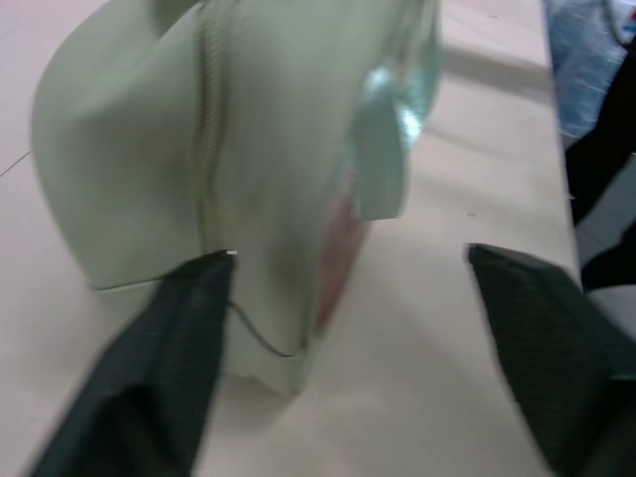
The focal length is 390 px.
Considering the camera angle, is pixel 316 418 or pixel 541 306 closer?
pixel 541 306

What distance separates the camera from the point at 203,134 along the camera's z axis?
95mm

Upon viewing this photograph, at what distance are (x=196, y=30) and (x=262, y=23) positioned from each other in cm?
1.5

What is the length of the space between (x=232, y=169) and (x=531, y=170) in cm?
28.4

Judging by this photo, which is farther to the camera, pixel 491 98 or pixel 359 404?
pixel 491 98

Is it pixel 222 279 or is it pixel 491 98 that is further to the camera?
pixel 491 98

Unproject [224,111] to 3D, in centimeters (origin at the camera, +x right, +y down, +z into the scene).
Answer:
(-2.3, -3.0, 9.2)

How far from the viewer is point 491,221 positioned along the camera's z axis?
266 millimetres

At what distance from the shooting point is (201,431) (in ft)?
0.243

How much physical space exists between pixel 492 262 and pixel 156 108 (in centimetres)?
8.8

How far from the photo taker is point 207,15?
0.085m

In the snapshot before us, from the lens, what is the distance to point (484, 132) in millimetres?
334

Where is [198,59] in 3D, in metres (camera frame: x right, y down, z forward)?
(-0.028, -0.041, 0.087)

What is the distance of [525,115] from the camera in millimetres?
359

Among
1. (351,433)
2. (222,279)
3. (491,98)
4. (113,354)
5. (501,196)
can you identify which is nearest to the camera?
(113,354)

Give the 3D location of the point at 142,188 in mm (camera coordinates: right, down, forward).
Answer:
(-49, -14, 106)

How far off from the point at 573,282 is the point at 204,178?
0.087 metres

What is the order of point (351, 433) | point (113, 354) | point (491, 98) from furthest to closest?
point (491, 98)
point (351, 433)
point (113, 354)

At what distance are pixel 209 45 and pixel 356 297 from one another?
16.0 cm

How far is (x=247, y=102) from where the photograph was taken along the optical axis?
0.091 m

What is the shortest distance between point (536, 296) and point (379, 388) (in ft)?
0.427

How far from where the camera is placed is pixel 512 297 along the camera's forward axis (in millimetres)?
81

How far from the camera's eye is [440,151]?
0.311 metres
